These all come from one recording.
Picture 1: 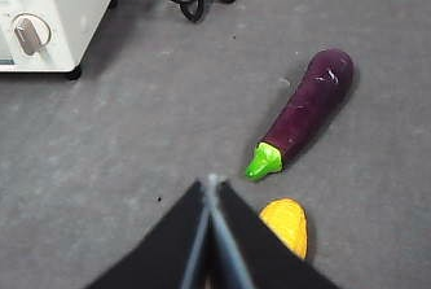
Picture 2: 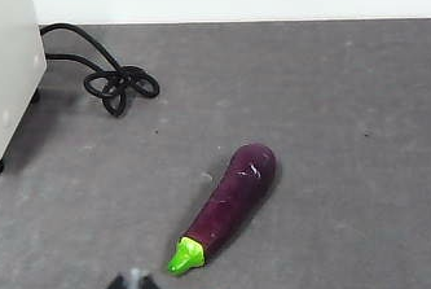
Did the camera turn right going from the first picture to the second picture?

yes

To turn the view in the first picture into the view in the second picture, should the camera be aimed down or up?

up

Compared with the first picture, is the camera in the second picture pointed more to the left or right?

right

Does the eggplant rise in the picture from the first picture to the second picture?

no

